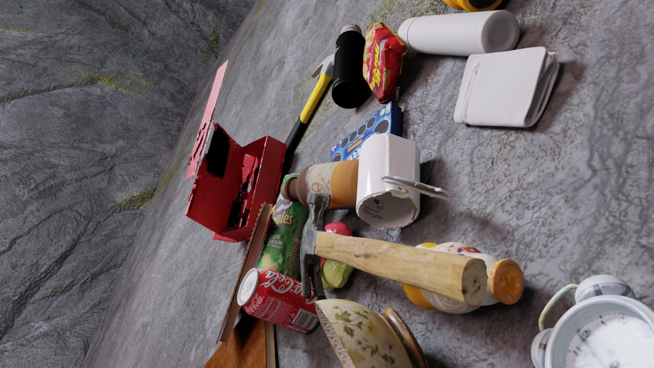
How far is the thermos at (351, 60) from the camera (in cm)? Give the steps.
Opposite edges: (351, 23), (350, 108)
Physical size parallel to the image plane ≈ 16.2 cm
Size in pixels = √((351 − 350)² + (108 − 23)²) = 85 px
Focal length ≈ 470 px
Distance = focal length × physical size ÷ size in pixels = 470 × 16.2 ÷ 85 = 89.6 cm
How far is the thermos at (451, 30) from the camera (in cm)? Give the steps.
Opposite edges: (400, 39), (519, 30)
Physical size parallel to the image plane ≈ 16.0 cm
Size in pixels = √((519 − 400)² + (39 − 30)²) = 119 px
Distance = focal length × physical size ÷ size in pixels = 470 × 16.0 ÷ 119 = 63.2 cm
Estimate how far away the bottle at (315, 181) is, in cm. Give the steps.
Opposite edges: (280, 187), (357, 183)
Physical size parallel to the image plane ≈ 11.0 cm
Size in pixels = √((357 − 280)² + (187 − 183)²) = 77 px
Distance = focal length × physical size ÷ size in pixels = 470 × 11.0 ÷ 77 = 67.1 cm
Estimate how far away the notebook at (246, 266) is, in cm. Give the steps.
Opposite edges: (269, 203), (223, 343)
Physical size parallel to the image plane ≈ 24.8 cm
Size in pixels = √((269 − 223)² + (343 − 203)²) = 147 px
Distance = focal length × physical size ÷ size in pixels = 470 × 24.8 ÷ 147 = 79.3 cm
